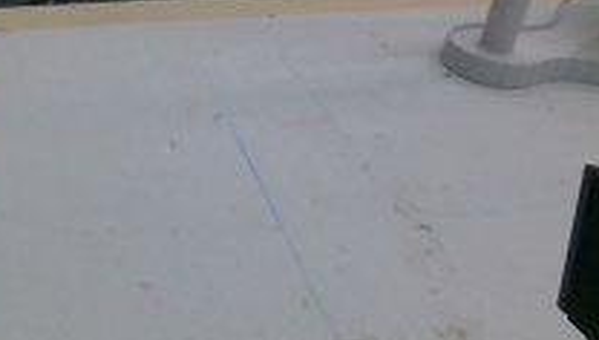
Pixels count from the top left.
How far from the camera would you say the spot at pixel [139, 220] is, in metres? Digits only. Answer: 0.255
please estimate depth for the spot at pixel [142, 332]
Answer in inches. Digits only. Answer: 8.3
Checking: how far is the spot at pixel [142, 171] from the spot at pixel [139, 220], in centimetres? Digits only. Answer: 3.2
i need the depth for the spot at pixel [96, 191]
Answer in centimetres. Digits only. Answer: 26.4
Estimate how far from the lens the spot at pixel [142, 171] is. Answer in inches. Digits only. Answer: 11.0
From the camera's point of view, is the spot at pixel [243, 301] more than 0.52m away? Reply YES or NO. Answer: NO.
